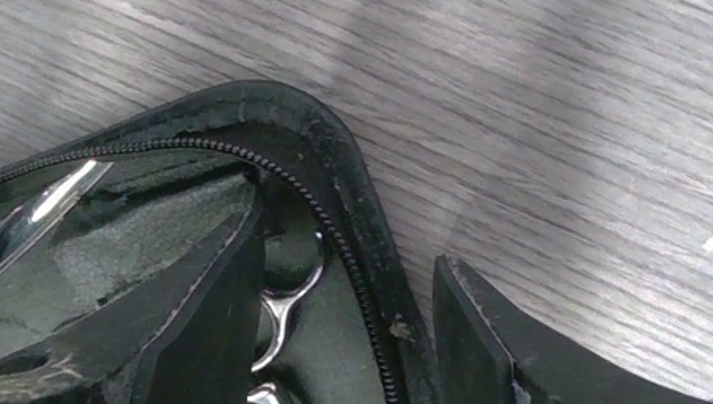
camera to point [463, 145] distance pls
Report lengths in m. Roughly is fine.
0.14
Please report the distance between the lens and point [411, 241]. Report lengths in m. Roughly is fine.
0.15
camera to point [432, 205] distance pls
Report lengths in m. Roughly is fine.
0.15
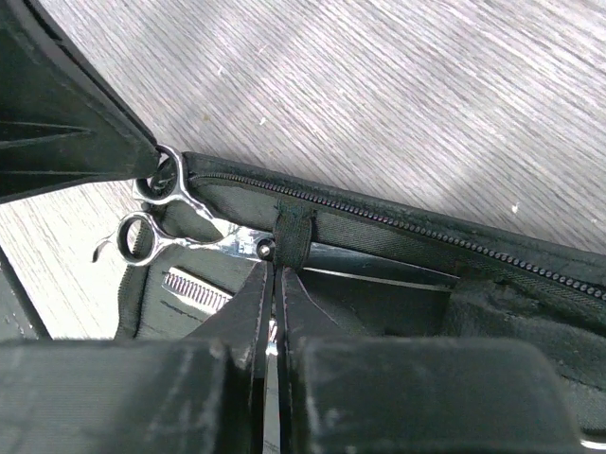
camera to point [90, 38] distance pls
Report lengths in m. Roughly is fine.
0.22
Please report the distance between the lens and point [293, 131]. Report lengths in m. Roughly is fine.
0.17
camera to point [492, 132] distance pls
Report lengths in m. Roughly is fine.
0.14
